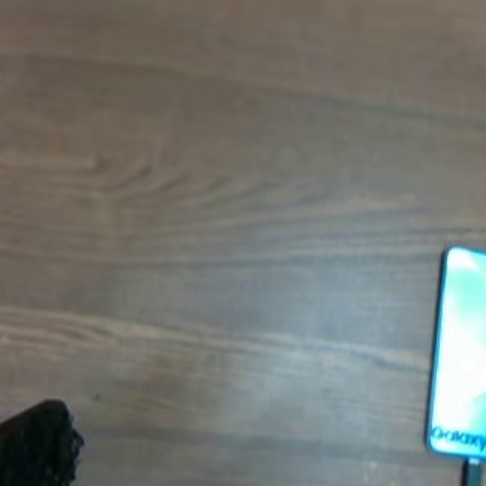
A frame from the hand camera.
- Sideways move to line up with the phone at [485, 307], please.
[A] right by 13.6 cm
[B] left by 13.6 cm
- A
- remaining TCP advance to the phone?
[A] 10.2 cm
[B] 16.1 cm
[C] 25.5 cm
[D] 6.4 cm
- C
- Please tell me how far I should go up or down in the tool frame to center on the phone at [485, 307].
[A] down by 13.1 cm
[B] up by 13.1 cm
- A
